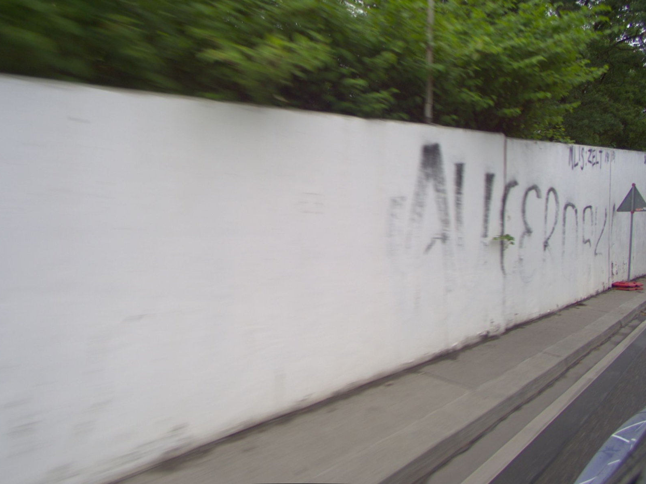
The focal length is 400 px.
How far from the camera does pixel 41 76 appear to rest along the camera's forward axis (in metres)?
1.97

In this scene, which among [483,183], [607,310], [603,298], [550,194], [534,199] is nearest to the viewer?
[483,183]

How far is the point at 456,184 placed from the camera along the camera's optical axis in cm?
494

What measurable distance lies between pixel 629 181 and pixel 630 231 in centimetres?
162

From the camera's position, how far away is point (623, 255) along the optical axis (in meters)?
13.0

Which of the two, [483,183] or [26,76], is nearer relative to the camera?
[26,76]

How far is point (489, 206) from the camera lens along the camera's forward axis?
5.61m

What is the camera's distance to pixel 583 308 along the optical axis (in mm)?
8164

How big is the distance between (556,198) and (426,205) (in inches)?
179

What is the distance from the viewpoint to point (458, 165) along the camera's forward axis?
4.99m

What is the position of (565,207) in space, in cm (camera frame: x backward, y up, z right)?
(-814, 66, 476)

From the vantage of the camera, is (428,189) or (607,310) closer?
(428,189)

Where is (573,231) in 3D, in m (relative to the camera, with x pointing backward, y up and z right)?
(-8.68, 0.21, 5.23)

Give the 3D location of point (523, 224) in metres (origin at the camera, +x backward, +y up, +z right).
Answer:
(-6.53, 0.27, 3.17)

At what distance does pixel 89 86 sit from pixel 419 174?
3.23 m

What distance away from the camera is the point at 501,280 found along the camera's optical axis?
590cm

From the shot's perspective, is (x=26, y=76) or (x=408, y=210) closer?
(x=26, y=76)

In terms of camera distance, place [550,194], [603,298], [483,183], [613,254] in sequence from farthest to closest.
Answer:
[613,254] → [603,298] → [550,194] → [483,183]

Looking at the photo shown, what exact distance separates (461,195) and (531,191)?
2411 mm

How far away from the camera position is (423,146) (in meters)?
4.39

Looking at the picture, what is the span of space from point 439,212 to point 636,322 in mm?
5688

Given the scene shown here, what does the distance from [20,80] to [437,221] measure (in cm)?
398

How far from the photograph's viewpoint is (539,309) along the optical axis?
707 cm
